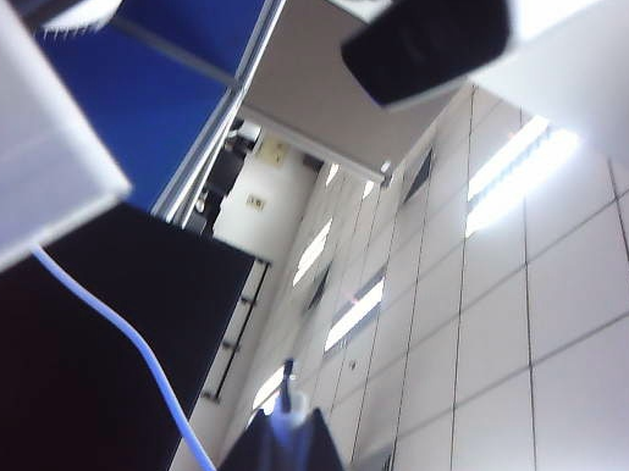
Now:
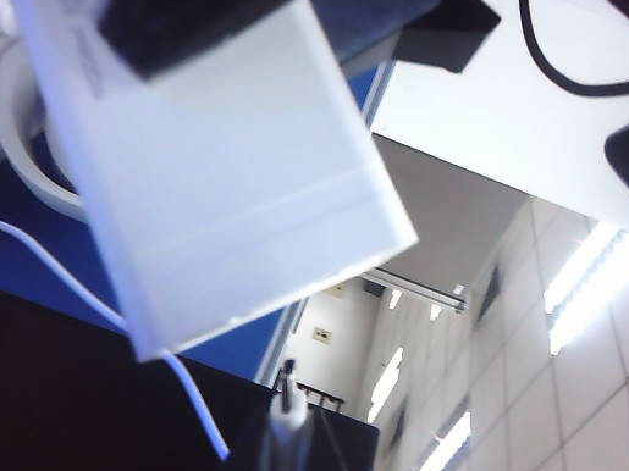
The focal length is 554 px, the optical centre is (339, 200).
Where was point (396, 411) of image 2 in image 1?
[319, 276]
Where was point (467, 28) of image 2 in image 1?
moved
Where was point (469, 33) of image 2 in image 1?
moved
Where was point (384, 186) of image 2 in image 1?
moved
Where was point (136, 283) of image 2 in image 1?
moved
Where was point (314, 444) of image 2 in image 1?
on the gripper
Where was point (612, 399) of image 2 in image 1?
[510, 279]
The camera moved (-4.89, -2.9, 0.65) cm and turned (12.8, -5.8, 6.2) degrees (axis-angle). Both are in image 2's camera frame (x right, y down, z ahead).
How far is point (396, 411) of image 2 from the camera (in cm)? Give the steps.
Same point in image 1: (319, 276)
Lens distortion: small
Corrected for the turn = (319, 276) rotated by (-12.8, 5.8, -6.2) degrees = (392, 407)
Disparity in x = 392 − 396 = -4 px, too small to triangulate
Depth ≈ 625.8 cm
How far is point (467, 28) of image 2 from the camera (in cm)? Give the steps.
Same point in image 1: it moved, so can't triangulate
Depth ≈ 14.8 cm
